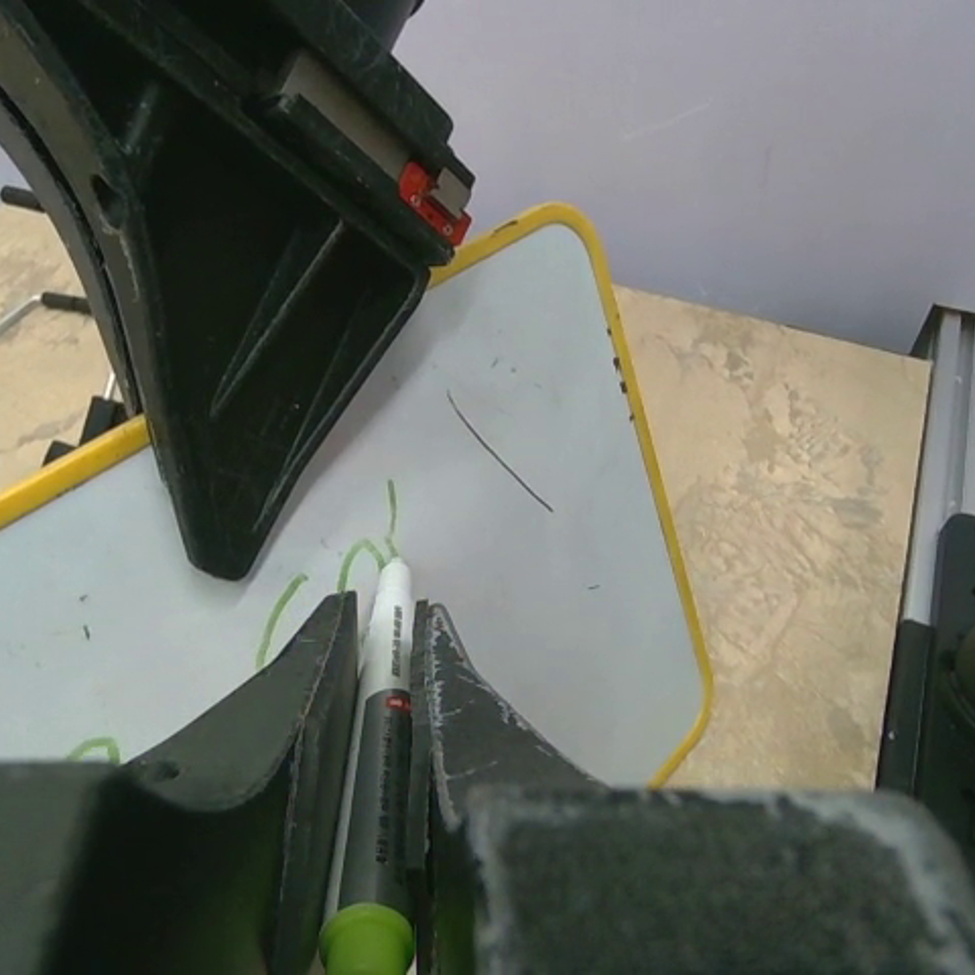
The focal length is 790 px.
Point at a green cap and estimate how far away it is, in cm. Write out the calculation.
Position in the image: (368, 939)
Endpoints: (319, 939), (413, 939)
Apparent size = 413 - 319 = 94 px
Real size ≈ 1.0 cm
Depth = focal length · real size / apparent size = 790 · 1.0 / 94 = 8.4 cm
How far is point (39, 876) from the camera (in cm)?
3.9
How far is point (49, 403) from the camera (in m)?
0.47
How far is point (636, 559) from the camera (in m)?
0.27
